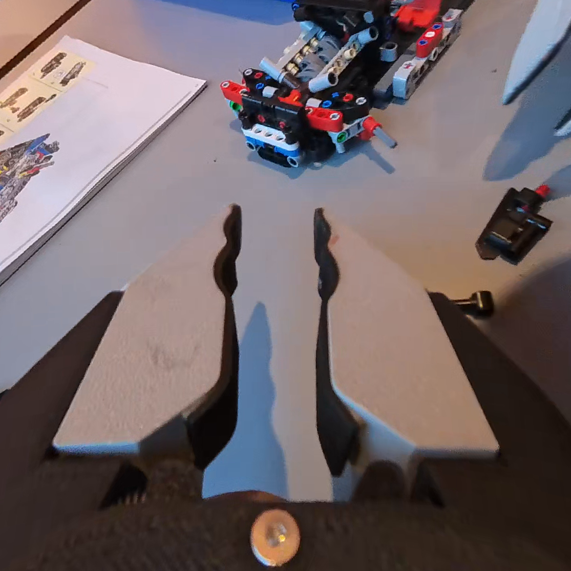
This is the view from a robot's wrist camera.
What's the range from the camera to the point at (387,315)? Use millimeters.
Around 89 mm.
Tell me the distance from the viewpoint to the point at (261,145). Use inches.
About 9.0 in.
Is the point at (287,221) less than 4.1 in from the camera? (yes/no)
No.
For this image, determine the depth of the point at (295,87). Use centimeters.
About 22.2 cm from the camera.
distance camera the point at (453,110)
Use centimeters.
Its depth is about 22.5 cm.
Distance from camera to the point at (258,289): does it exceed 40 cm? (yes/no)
No.
